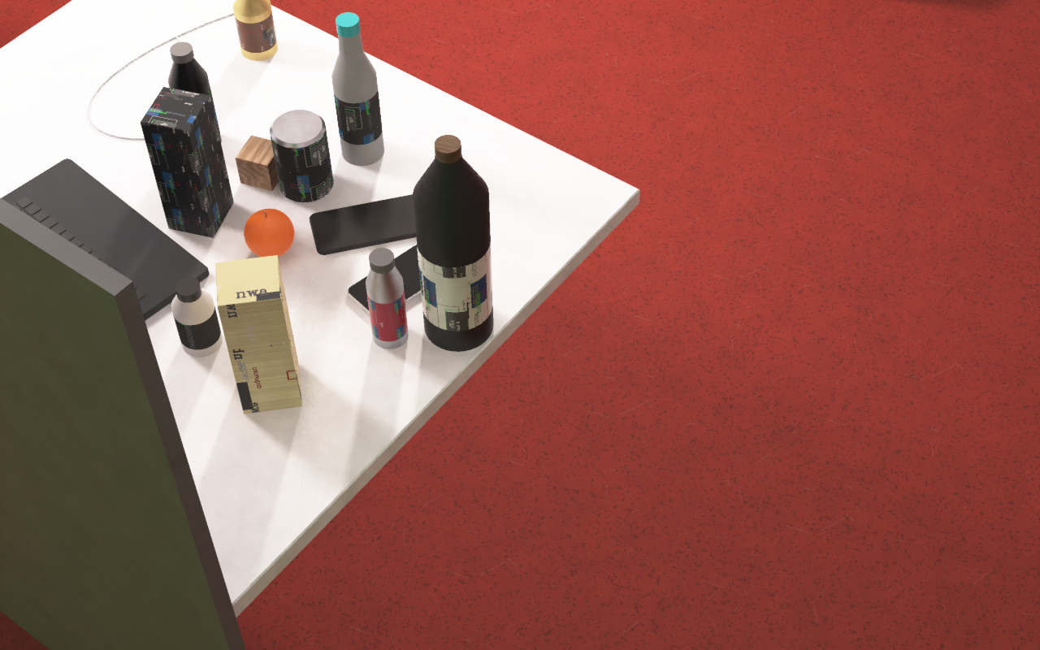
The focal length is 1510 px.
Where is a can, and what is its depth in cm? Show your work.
Location: (301, 155)
Edge pixels: (294, 109), (309, 202)
Span in pixels = sqrt((309 - 294)^2 + (202 - 109)^2) = 94 px
Physical span: about 12.6 cm
Depth = focal length * physical span / span in pixels = 1510 * 12.6 / 94 = 202.4 cm
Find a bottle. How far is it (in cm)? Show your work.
Location: (454, 249)
Edge pixels: (417, 245), (490, 241)
Span in pixels = sqrt((490 - 417)^2 + (245 - 241)^2) = 73 px
Physical span: about 8.5 cm
Depth = focal length * physical span / span in pixels = 1510 * 8.5 / 73 = 175.8 cm
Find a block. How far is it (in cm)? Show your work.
Location: (257, 164)
Edge pixels: (250, 136), (260, 188)
Span in pixels = sqrt((260 - 250)^2 + (188 - 136)^2) = 53 px
Physical span: about 7.2 cm
Depth = focal length * physical span / span in pixels = 1510 * 7.2 / 53 = 205.1 cm
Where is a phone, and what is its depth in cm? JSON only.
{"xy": [363, 225], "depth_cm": 201.3}
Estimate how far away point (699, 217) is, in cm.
286.9
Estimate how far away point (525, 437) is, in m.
2.539
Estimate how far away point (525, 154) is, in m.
2.110
